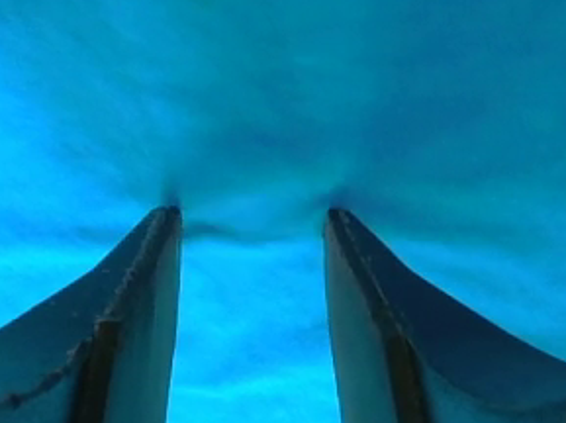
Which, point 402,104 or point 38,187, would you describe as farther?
point 38,187

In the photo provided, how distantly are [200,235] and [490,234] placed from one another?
0.058m

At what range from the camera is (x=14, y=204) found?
15.8cm

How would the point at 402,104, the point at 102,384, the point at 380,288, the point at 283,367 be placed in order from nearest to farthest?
the point at 102,384 → the point at 380,288 → the point at 402,104 → the point at 283,367

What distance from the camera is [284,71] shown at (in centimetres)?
13.0

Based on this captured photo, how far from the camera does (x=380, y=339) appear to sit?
0.086 meters

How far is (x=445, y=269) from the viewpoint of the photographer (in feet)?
0.527

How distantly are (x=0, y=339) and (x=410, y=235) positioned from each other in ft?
0.294

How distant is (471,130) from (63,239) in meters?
0.087

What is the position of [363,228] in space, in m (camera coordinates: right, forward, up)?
(0.013, 0.131, -0.003)

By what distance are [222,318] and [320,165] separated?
51 millimetres

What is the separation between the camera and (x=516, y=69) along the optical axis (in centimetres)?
12.5

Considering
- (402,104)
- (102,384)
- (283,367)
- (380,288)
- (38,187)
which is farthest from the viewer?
(283,367)

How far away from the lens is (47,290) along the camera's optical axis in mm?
174

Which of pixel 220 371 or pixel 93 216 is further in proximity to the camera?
pixel 220 371

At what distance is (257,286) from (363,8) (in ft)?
0.235

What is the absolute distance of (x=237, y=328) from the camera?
179 mm

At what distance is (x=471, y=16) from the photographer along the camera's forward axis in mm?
119

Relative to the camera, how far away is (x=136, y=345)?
0.097 meters

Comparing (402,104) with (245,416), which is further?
(245,416)

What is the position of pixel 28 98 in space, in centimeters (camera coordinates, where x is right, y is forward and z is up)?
(-4.7, 13.9, 2.1)

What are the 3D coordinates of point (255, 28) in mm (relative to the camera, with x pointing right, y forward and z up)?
(-5, 124, 30)

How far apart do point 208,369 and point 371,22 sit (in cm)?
10.2
